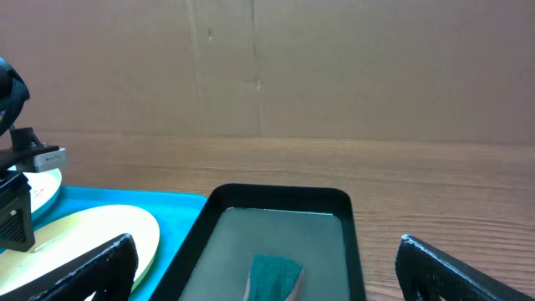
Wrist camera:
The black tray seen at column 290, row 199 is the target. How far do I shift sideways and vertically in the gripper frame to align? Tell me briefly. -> The gripper should go 1.3 inches right and 6.0 inches down.
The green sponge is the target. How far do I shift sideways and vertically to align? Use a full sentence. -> The lateral and vertical move bringing the gripper in line with the green sponge is 0.4 inches right and 5.9 inches down.
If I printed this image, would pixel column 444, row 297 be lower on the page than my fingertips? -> Yes.
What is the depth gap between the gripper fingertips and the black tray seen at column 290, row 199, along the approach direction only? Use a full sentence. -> The forward distance from the fingertips along the gripper's axis to the black tray is 9.8 inches.
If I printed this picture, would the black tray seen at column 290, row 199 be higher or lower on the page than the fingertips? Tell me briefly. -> In the picture, the black tray seen at column 290, row 199 appears higher than the fingertips.
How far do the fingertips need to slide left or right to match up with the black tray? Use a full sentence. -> The left/right gap between the gripper fingers and the black tray measures 1.3 inches right.
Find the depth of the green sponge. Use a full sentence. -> Measured from the camera, the green sponge is 10.2 inches away.
